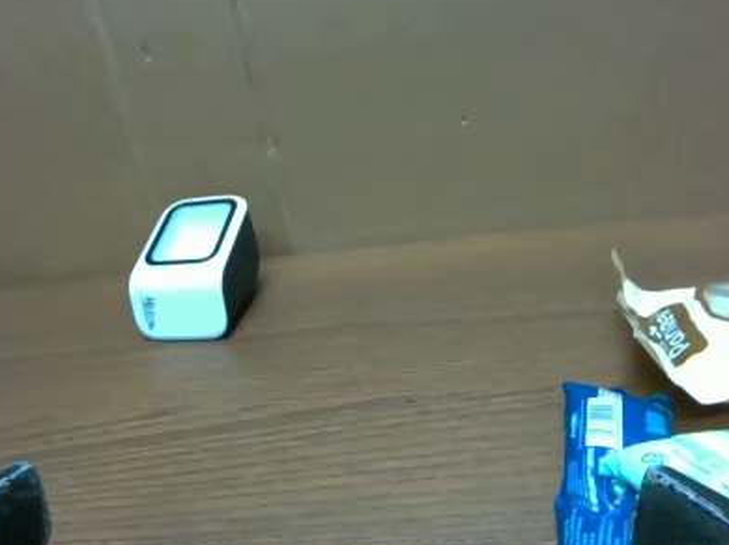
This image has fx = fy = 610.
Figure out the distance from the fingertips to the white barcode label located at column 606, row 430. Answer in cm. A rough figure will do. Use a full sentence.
Right now, the white barcode label located at column 606, row 430 is 26 cm from the gripper tips.
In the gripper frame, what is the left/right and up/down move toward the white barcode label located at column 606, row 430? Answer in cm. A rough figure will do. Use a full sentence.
The alignment correction needed for the white barcode label located at column 606, row 430 in the tool frame is 14 cm right and 13 cm down.
